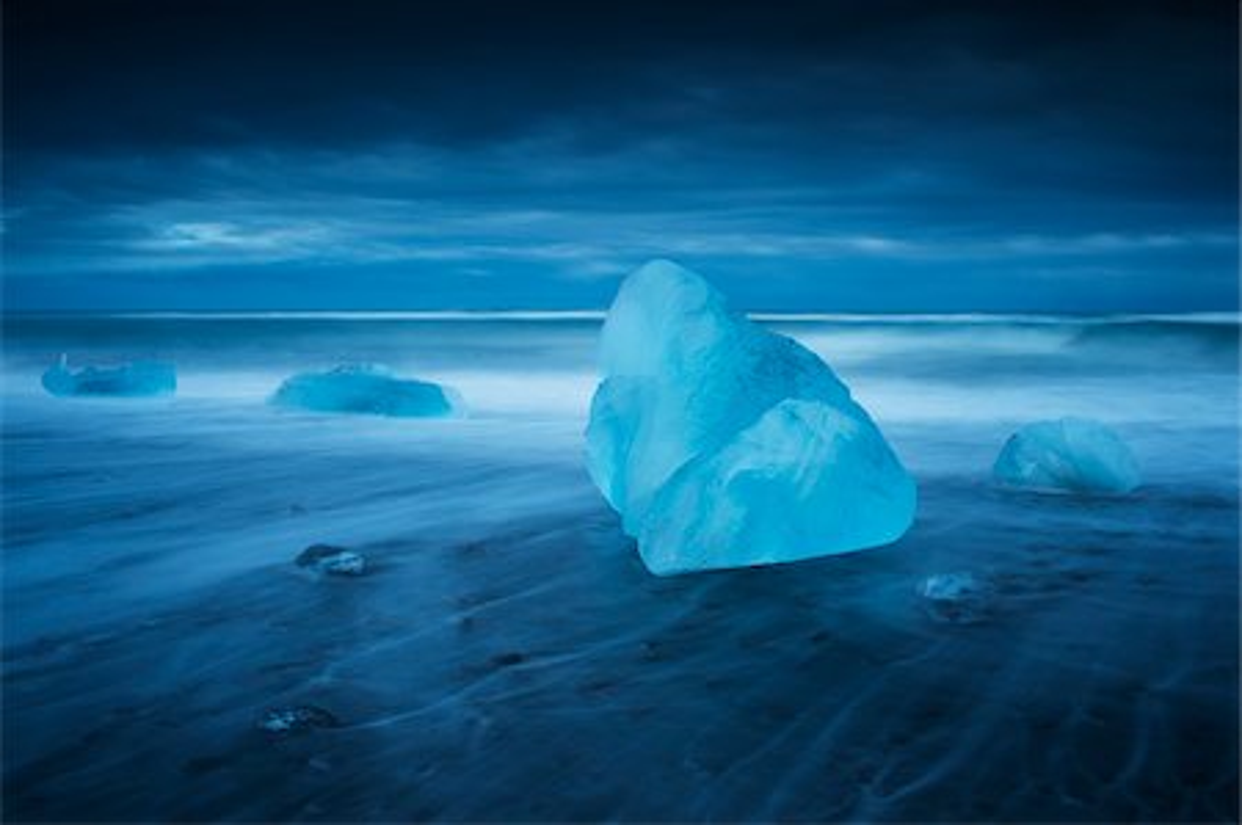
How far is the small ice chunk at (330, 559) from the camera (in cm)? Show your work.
Edge pixels: (296, 556), (367, 565)
Actual span: about 31.3 cm
Apparent span = sqrt((367 - 296)^2 + (565 - 556)^2) = 72 px
Focal length: about 930 px
Depth = focal length * actual span / apparent span = 930 * 31.3 / 72 = 404.3 cm
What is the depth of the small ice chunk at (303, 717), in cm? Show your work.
Edge pixels: (258, 724), (335, 715)
Actual span: about 21.5 cm
Apparent span = sqrt((335 - 258)^2 + (724 - 715)^2) = 78 px
Depth = focal length * actual span / apparent span = 930 * 21.5 / 78 = 256.3 cm
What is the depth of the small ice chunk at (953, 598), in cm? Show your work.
Edge pixels: (919, 597), (990, 597)
Actual span: about 28.3 cm
Apparent span = 990 - 919 = 71 px
Depth = focal length * actual span / apparent span = 930 * 28.3 / 71 = 370.7 cm
